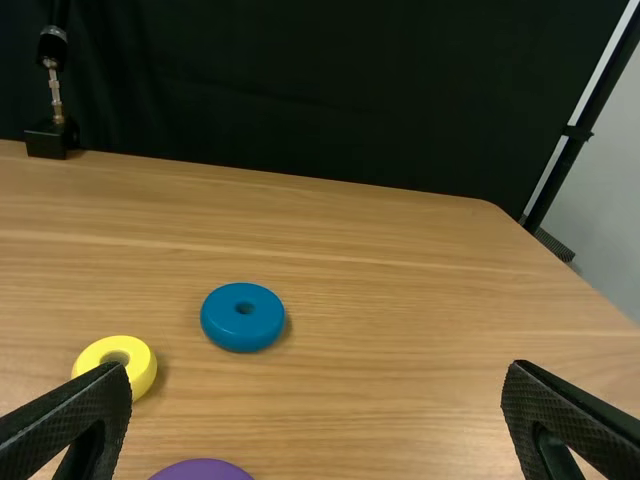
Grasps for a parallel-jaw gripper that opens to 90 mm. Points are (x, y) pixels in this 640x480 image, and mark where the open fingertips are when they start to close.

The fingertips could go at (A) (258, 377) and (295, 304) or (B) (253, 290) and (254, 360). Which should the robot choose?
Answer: B

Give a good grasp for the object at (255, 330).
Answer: [[188, 315], [295, 326]]

